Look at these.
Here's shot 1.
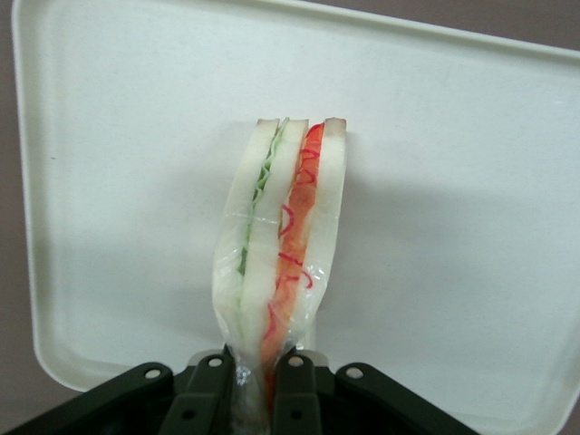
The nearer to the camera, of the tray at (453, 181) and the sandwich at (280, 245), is the sandwich.
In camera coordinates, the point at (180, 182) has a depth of 21.6 centimetres.
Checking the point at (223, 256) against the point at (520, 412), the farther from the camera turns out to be the point at (520, 412).
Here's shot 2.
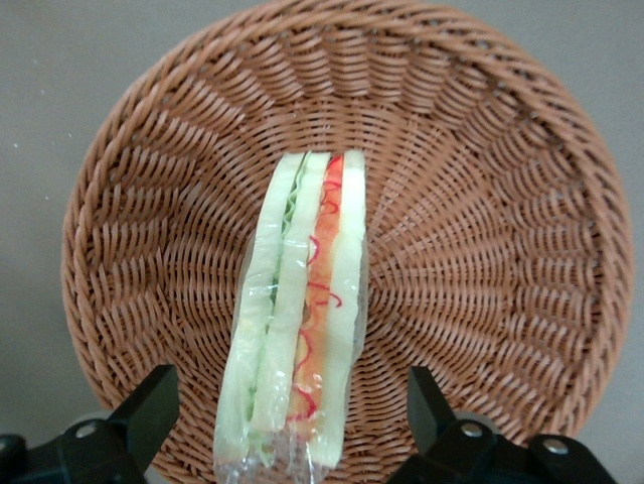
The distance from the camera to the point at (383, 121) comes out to 22.7 centimetres.
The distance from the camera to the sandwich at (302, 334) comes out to 15.2 centimetres.
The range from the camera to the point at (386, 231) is 23.4 centimetres.
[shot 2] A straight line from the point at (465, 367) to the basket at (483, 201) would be 10.5 centimetres long.
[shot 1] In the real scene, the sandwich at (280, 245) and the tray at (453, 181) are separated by 13.5 centimetres, point to point.
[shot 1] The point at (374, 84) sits 19.8 centimetres from the camera.
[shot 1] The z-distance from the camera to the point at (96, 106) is 20.3 centimetres.
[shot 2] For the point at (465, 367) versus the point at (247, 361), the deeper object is the point at (465, 367).
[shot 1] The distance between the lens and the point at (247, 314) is 12.0 centimetres.
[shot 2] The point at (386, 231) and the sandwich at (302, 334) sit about 10.4 centimetres from each other.
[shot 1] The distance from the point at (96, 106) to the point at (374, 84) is 16.1 centimetres.
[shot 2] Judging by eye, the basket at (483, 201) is 23.2 centimetres from the camera.
